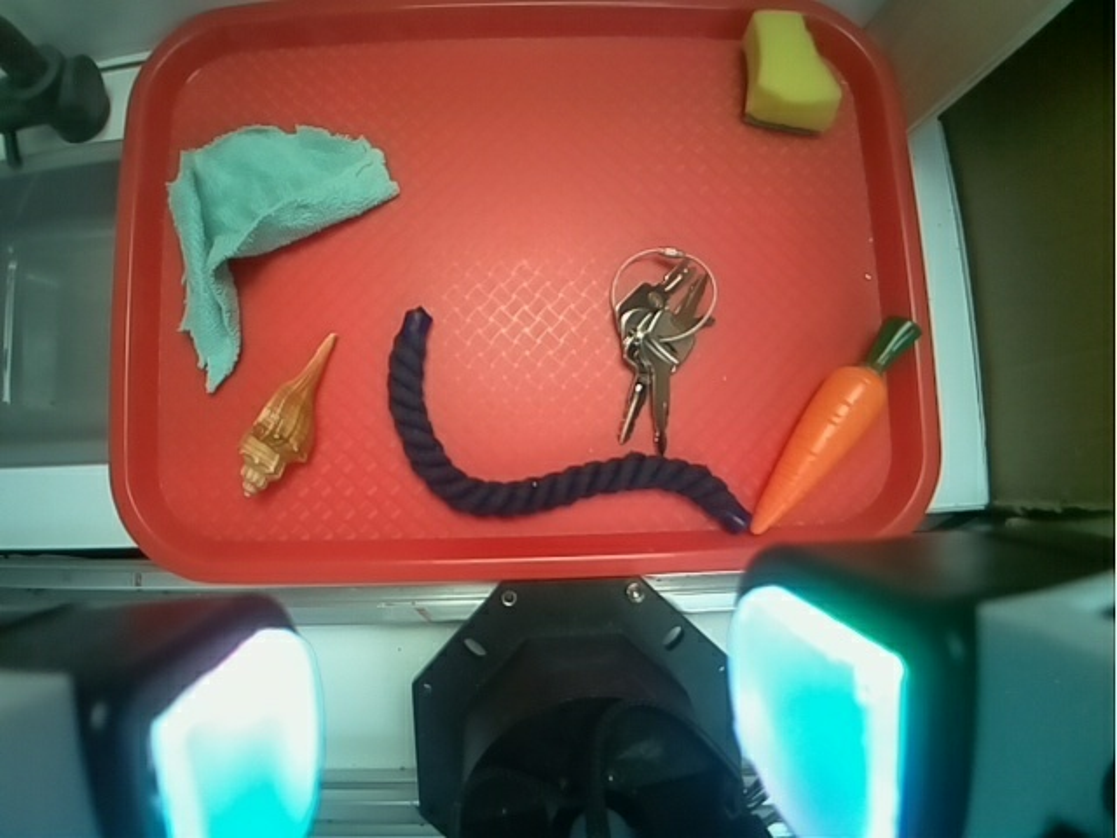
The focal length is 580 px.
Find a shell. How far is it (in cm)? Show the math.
Position in the image: (287, 423)
Edge pixels: (269, 401), (314, 431)
Span in the image = √((314 - 269)² + (431 - 401)²) = 54 px
Actual span ≈ 2.4 cm
Distance from the camera = focal length × actual span / span in the image = 580 × 2.4 / 54 = 25.8 cm
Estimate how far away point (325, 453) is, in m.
0.28
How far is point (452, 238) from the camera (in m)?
0.29
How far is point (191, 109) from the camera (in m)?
0.30
